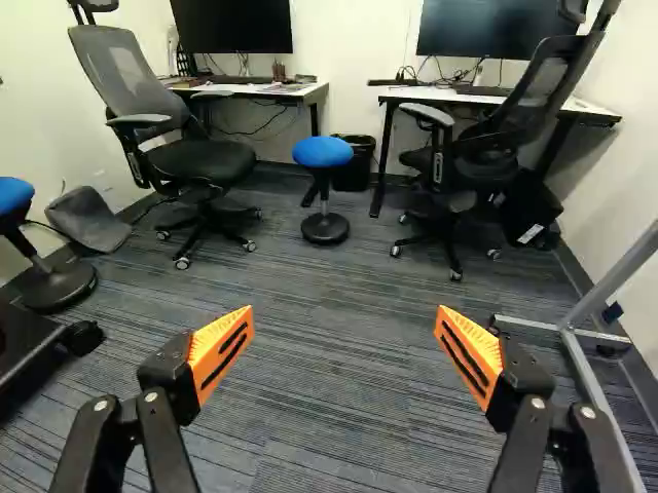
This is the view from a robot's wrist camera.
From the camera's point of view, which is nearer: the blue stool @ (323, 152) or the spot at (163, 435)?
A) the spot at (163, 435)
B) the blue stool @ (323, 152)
A) the spot at (163, 435)
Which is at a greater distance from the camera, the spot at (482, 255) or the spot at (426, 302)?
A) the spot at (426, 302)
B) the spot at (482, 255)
B) the spot at (482, 255)
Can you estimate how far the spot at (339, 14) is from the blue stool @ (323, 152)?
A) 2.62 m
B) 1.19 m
B) 1.19 m
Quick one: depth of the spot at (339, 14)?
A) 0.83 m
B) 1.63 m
B) 1.63 m
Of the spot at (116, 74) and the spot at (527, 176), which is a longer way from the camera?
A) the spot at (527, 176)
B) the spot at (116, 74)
A) the spot at (527, 176)
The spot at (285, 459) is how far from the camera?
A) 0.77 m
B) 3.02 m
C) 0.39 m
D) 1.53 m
A) 0.77 m
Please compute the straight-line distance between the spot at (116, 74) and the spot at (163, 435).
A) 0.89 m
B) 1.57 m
B) 1.57 m
